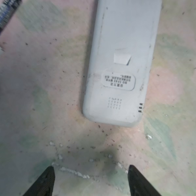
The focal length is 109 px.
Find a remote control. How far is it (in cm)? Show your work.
Location: (121, 67)
Opposite edges: (90, 54), (151, 65)
Size in the image = sqrt((151 - 90)^2 + (65 - 54)^2) = 62 px
Real size: about 5.5 cm
Depth = focal length * real size / size in the image = 109 * 5.5 / 62 = 9.7 cm
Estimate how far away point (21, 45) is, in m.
0.112
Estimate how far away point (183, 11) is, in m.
0.107
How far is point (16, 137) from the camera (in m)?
0.115
